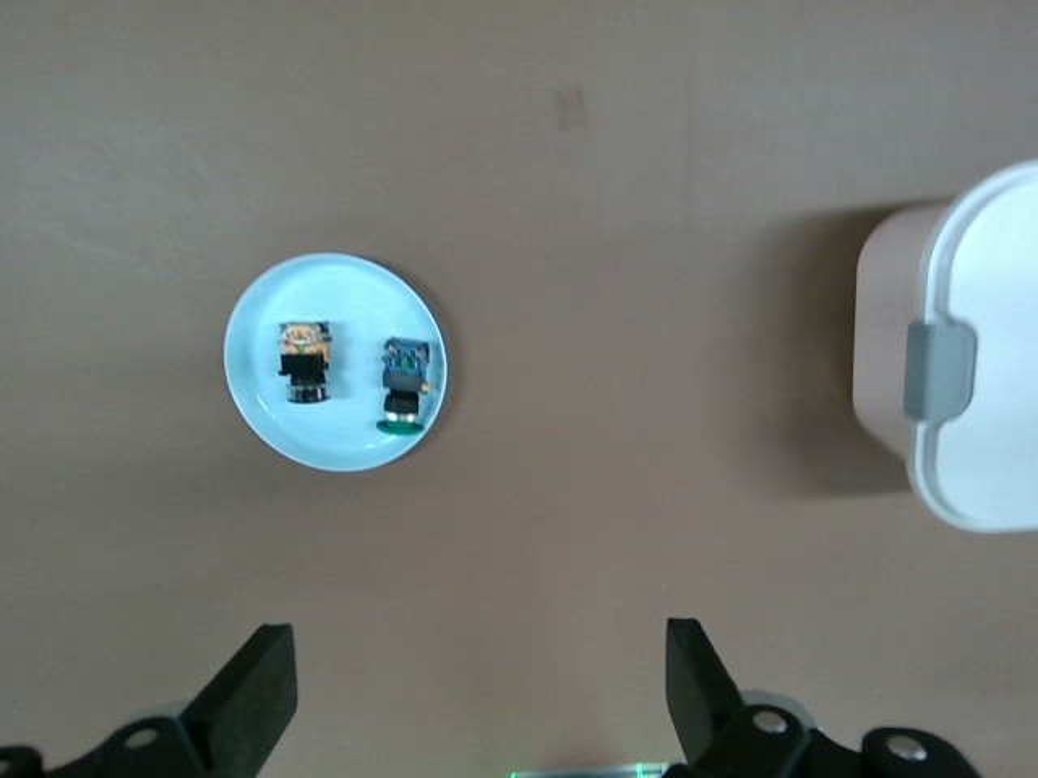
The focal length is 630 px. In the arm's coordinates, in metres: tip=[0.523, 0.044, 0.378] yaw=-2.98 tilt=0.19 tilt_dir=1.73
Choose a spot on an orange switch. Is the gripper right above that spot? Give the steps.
Orange switch: at (305, 359)
Going straight down, the gripper lands at: (511, 345)
Error right in the picture ≈ -0.168 m
Error up in the picture ≈ -0.002 m
Picture right, in the arm's axes = (cos(yaw), sin(yaw)) = (cos(-2.98), sin(-2.98)) = (-0.987, -0.161)
Picture up, in the arm's axes = (-sin(yaw), cos(yaw)) = (0.161, -0.987)
Move = error right · picture right + error up · picture up = -0.168 · (-0.987, -0.161) + (-0.002) · (0.161, -0.987) = (0.165, 0.029) m
New position = tip + move = (0.523, 0.044) + (0.165, 0.029) = (0.688, 0.073) m
Distance to move = √(0.165² + 0.029²) = 0.168 m
Lined up (within 0.02 m)? 0.168 ≥ 0.02, so no
